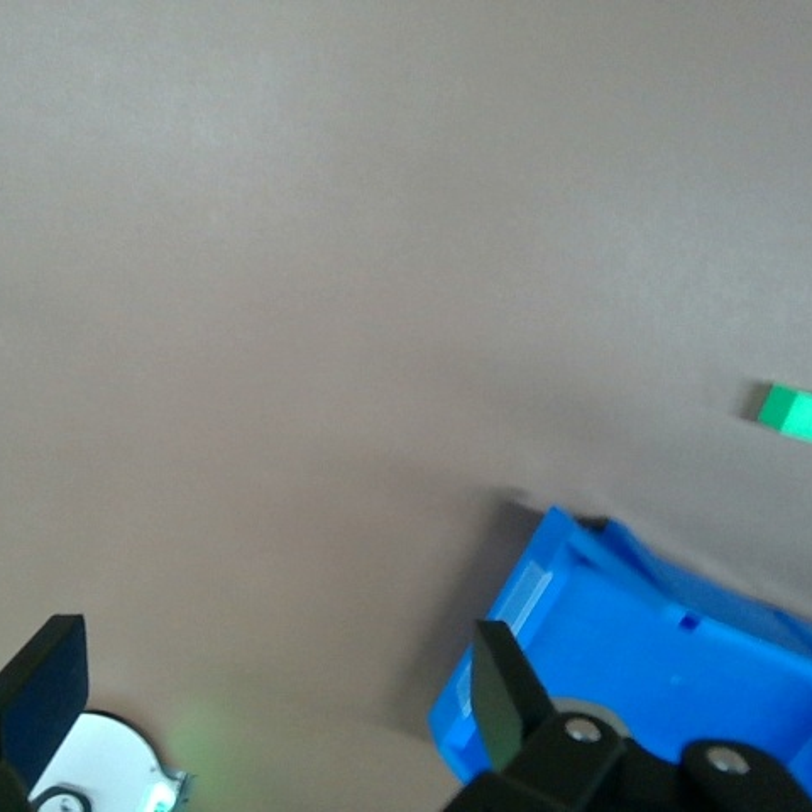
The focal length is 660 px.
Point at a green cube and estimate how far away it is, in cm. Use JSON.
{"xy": [802, 415], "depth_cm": 53.6}
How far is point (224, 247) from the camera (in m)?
0.554
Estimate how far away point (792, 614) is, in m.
0.581
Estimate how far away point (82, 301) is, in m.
0.573
